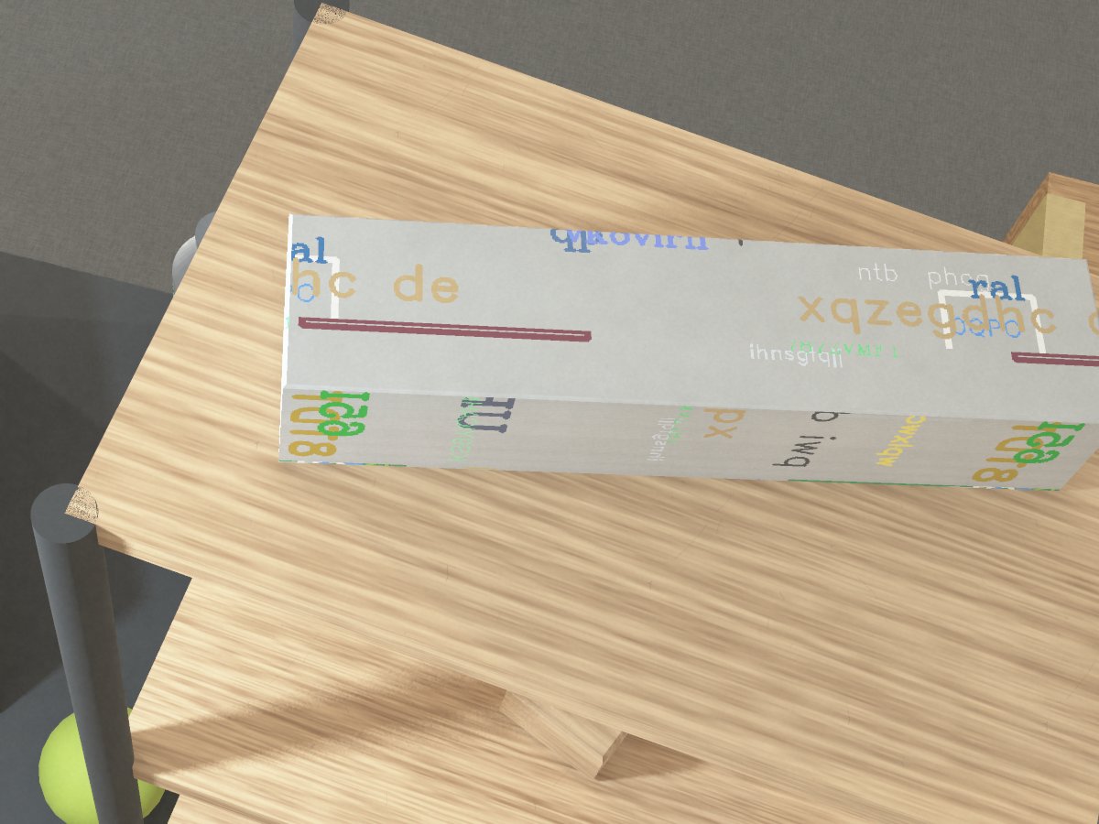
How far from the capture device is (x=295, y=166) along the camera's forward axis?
49.2 centimetres

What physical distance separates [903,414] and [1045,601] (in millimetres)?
68

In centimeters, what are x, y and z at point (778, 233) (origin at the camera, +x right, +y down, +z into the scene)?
(6.3, -4.9, 50.6)

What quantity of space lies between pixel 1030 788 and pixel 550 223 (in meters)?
0.19

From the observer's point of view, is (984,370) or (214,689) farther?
(214,689)

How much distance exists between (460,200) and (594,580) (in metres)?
0.11

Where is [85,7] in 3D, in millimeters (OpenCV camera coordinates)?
(-560, -488, 2229)

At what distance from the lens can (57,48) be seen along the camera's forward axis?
2195mm

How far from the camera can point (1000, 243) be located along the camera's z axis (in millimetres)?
516

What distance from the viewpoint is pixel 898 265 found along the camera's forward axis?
1.505 ft

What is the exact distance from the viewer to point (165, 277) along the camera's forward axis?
2.07 metres

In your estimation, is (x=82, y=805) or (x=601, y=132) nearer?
(x=601, y=132)

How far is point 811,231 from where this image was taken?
0.51 meters

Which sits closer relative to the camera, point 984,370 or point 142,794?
point 984,370

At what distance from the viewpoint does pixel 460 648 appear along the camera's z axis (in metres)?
0.44

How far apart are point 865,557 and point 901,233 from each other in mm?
101

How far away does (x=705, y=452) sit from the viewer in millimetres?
454

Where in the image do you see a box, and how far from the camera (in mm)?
(683, 356), 437 mm
